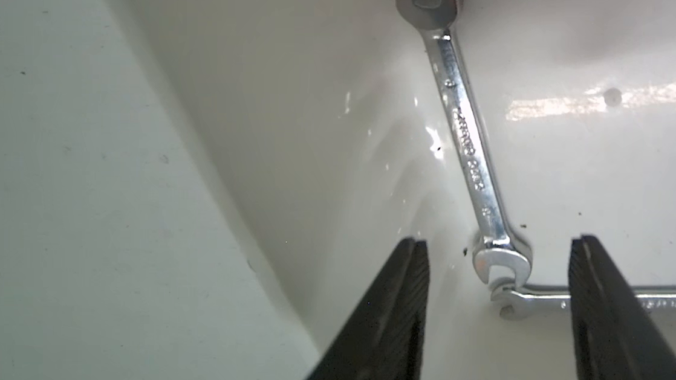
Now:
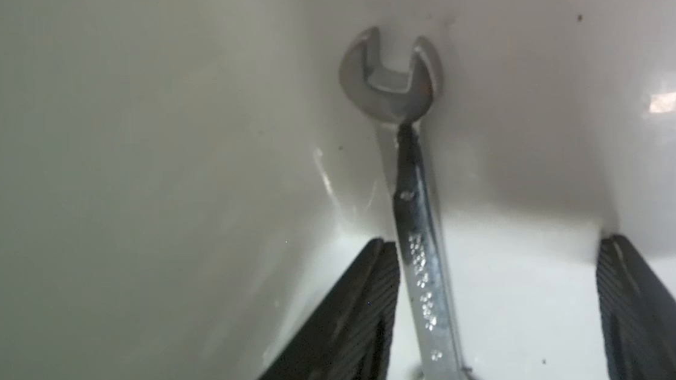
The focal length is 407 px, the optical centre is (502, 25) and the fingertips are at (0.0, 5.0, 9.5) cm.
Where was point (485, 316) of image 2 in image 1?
[524, 175]
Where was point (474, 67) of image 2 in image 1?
out of view
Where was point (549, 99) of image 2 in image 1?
out of view
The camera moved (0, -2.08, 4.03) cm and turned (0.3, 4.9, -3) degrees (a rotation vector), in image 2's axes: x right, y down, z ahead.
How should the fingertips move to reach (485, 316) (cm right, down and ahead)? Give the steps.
In image 1: (524, 175)
Lens distortion: small
Without the rotation = (524, 175) rotated by (-0.3, -4.9, 3) degrees = (481, 177)
Parallax in y = 177 - 316 = -139 px
Pixels from centre = 177 - 25 = 152 px
Depth = (focal length · move down - pixels from centre · move ahead) / parallax = (407 · (-2.08) - 152 · 4.03) / (-139) = (-846.56 - 612.56) / (-139) = -1459.12 / (-139) = 10.5 cm
Right of the camera ≈ -0.4 cm
Down from the camera ≈ 7.1 cm
Offset = (right, down, depth) - fingertips = (-0.4, 7.1, 10.5) - (0.0, 5.0, 9.5) = (-0.4, 2.1, 1.0) cm
Between the fingers? no
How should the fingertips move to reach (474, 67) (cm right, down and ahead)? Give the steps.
In image 1: out of view, so can't triangulate
Depth by eye ≈ 8.6 cm
Right of the camera = (x - centre x) · depth / focal length = (474 - 502) · 8.6 / 407 = -0.6 cm
Down from the camera = (y - centre y) · depth / focal length = (67 - 25) · 8.6 / 407 = 0.9 cm
Offset = (right, down, depth) - fingertips = (-0.6, 0.9, 8.6) - (0.0, 5.0, 9.5) = (-0.6, -4.1, -0.9) cm
Between the fingers? no
